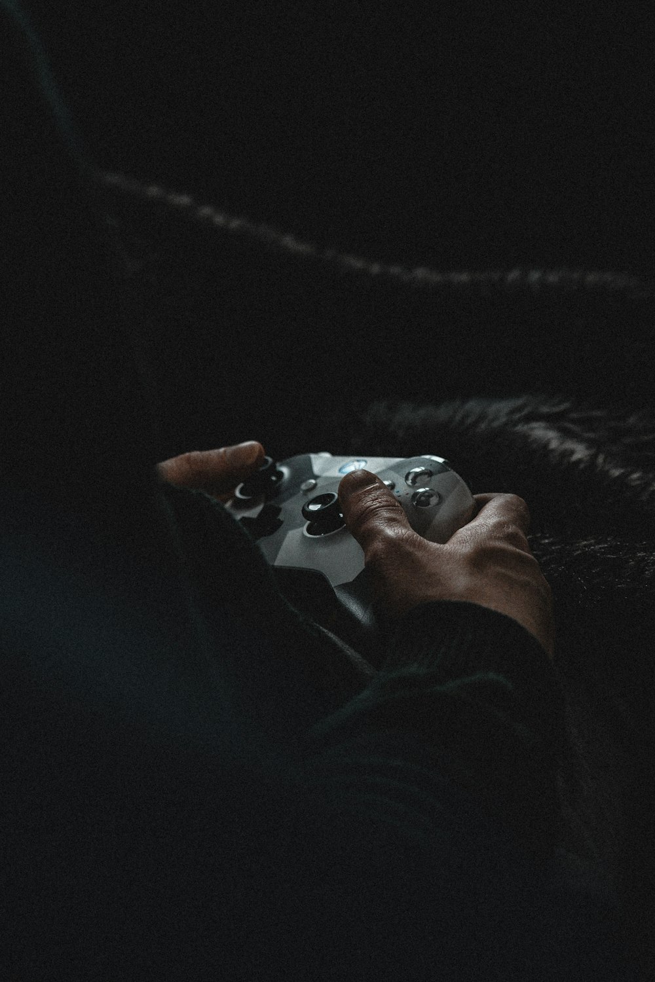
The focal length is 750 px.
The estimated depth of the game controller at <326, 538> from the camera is 36.2 centimeters.
